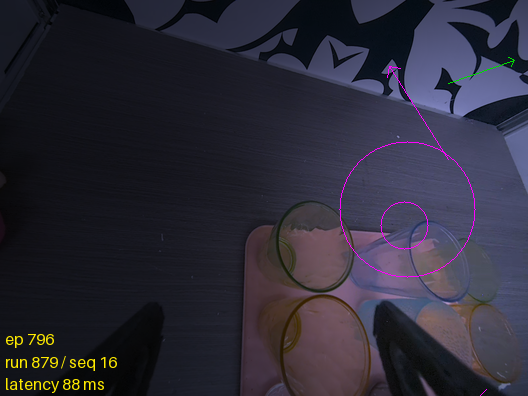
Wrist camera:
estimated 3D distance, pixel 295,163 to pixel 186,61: 0.291 meters
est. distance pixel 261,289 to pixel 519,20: 0.714 meters
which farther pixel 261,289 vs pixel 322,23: Pixel 322,23
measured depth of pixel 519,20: 0.436 meters
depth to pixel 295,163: 0.419 meters
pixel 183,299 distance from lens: 0.299 meters
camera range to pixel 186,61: 0.435 meters
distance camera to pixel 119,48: 0.405 meters
